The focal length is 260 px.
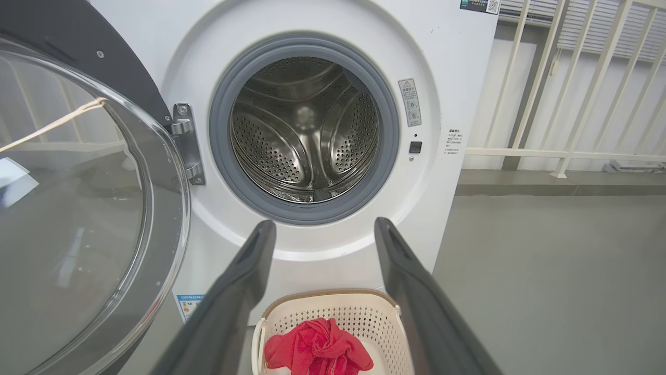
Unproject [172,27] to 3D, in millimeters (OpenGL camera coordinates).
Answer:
(-230, 250, -350)

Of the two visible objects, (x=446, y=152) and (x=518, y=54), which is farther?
(x=518, y=54)

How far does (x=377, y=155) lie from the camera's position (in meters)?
0.501

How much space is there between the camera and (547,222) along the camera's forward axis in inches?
47.87

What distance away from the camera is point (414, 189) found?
524 mm

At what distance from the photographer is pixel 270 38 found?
0.390m

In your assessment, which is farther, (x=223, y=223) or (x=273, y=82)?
(x=273, y=82)

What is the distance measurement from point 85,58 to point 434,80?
461 millimetres

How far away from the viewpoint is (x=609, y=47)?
4.260 ft

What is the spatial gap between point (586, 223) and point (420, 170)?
131.8cm

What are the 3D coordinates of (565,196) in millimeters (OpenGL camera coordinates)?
(1419, 38, -1518)

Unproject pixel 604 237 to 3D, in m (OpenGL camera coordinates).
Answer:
(1.237, -0.159, -1.113)

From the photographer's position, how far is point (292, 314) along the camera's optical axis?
58.0cm

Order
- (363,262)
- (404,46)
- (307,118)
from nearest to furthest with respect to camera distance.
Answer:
1. (404,46)
2. (363,262)
3. (307,118)

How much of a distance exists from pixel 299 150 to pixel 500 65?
1363 millimetres

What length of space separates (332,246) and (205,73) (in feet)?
1.316

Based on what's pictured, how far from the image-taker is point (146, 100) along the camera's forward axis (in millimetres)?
327

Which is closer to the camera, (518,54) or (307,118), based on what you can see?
(307,118)

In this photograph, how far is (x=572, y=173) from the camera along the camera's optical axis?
65.44 inches

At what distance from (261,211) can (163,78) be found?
0.898 feet

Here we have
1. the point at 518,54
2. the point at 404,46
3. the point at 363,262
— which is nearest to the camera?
the point at 404,46

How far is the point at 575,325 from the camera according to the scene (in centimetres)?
69.1
